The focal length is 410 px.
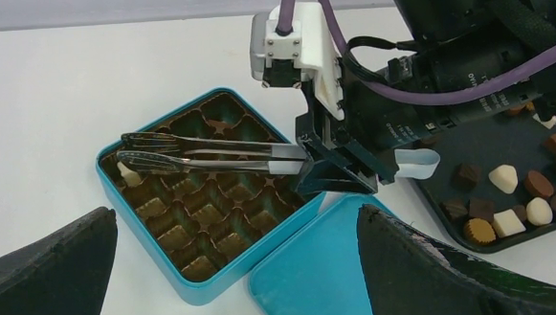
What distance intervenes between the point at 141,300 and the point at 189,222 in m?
0.089

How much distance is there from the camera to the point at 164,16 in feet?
2.170

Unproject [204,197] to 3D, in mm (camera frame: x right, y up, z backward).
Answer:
(-81, -44, -441)

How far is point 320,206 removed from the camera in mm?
478

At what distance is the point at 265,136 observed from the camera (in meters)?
0.475

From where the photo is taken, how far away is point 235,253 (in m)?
0.421

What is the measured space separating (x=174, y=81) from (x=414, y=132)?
372 millimetres

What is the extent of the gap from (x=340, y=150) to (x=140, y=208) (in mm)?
246

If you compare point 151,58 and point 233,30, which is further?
point 233,30

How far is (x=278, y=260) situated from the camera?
0.432m

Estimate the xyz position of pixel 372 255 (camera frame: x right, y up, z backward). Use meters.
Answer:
(0.029, -0.031, -0.132)

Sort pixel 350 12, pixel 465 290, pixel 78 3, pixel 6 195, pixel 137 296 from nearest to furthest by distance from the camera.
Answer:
pixel 465 290
pixel 137 296
pixel 6 195
pixel 78 3
pixel 350 12

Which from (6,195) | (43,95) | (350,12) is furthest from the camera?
(350,12)

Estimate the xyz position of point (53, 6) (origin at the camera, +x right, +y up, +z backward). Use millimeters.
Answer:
(-341, 230, -597)

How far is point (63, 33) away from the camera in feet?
1.937

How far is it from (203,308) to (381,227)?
1.033 feet

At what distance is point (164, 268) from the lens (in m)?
0.381

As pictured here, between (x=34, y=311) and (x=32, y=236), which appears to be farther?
(x=32, y=236)

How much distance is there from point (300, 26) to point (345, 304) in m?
0.285

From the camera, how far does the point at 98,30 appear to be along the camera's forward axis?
60.3 cm

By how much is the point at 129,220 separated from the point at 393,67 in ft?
0.945

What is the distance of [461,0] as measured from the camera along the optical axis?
235mm

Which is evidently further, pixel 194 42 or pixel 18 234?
pixel 194 42
